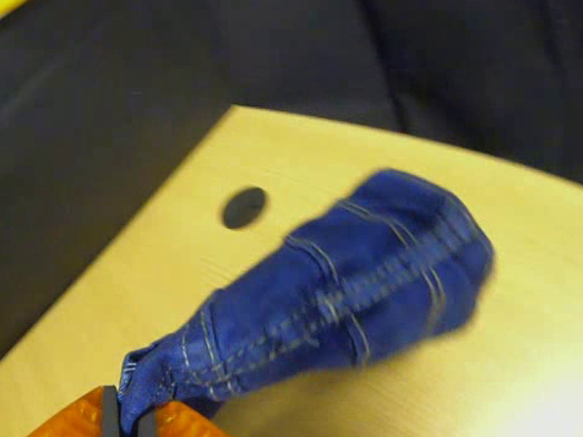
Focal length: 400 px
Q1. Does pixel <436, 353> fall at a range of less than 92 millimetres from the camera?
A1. No

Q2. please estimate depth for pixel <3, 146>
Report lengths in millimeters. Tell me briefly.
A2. Around 238 millimetres.

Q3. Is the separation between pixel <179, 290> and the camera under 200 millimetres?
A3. No

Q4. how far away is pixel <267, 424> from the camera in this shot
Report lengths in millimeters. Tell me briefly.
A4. Its depth is about 227 millimetres.

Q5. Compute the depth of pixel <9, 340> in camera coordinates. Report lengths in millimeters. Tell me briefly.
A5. 319 millimetres or so.

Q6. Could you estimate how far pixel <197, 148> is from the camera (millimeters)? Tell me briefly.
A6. I'd say 430 millimetres.

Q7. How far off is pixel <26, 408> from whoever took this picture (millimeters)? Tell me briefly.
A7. Depth: 274 millimetres.

